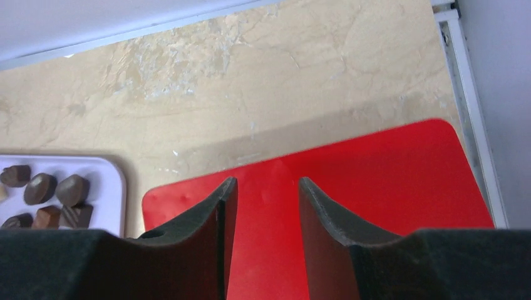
Measured left/right from the fingertips, the red tray at pixel column 395, row 173 sits 9.0 cm right.
The camera depth at the red tray at pixel column 395, row 173 is 19.1 cm.
